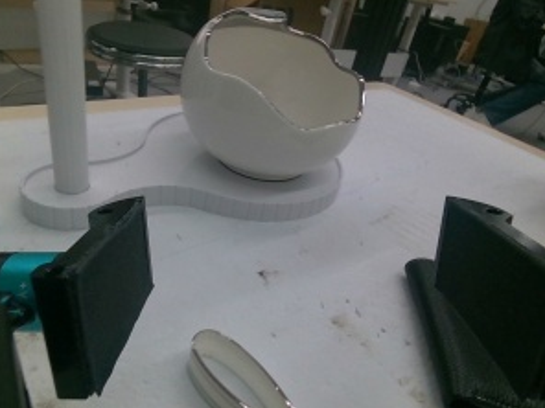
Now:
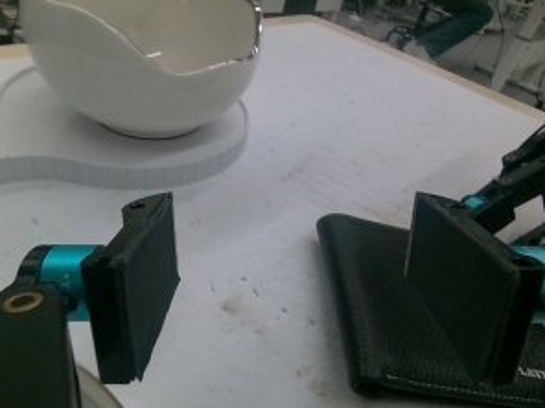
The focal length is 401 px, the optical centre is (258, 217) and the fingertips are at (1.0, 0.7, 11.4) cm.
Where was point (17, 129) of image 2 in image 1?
[162, 165]
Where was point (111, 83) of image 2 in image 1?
[248, 134]
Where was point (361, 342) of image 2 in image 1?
[452, 367]
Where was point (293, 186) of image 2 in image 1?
[382, 230]
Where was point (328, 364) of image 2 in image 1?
[424, 378]
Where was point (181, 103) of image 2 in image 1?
[299, 153]
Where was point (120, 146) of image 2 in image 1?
[241, 184]
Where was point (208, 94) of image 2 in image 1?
[318, 148]
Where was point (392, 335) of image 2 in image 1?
[481, 363]
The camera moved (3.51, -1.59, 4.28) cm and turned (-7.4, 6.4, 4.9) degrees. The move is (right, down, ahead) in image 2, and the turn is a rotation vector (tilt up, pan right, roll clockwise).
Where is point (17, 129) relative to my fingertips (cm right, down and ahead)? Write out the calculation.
In image 1: (162, 165)
Lens distortion: small
Without the rotation = (162, 165) rotated by (7.4, -6.4, -4.9) degrees = (103, 119)
Disparity in x = 103 - 17 = 86 px
Pixels from centre = 103 - 258 = -155 px
Depth = (focal length * move right - pixels from centre * move ahead) / disparity = (401 * 3.51 - (-155) * 4.28) / 86 = (1407.51 - (-663.4)) / 86 = 2070.91 / 86 = 24.1 cm
Right of the camera = (x - centre x) * depth / focal length = (17 - 258) * 24.1 / 401 = -14.5 cm
Down from the camera = (y - centre y) * depth / focal length = (129 - 217) * 24.1 / 401 = -5.3 cm
From the fingertips = (right, down, depth) - fingertips = (-14.5, -5.3, 24.1) - (1.0, 0.7, 11.4) = (-15.5, -6.0, 12.7) cm
Between the fingers? no
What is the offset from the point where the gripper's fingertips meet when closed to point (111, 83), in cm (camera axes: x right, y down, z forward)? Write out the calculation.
In image 1: (248, 134)
Lens distortion: small
Without the rotation = (248, 134) rotated by (7.4, -6.4, -4.9) degrees = (192, 80)
Disparity in x = 192 - 111 = 81 px
Pixels from centre = 192 - 258 = -66 px
Depth = (focal length * move right - pixels from centre * move ahead) / disparity = (401 * 3.51 - (-66) * 4.28) / 81 = (1407.51 - (-282.48)) / 81 = 1689.99 / 81 = 20.9 cm
Right of the camera = (x - centre x) * depth / focal length = (111 - 258) * 20.9 / 401 = -7.7 cm
Down from the camera = (y - centre y) * depth / focal length = (83 - 217) * 20.9 / 401 = -7.0 cm
From the fingertips = (right, down, depth) - fingertips = (-7.7, -7.0, 20.9) - (1.0, 0.7, 11.4) = (-8.7, -7.7, 9.5) cm
Between the fingers? no
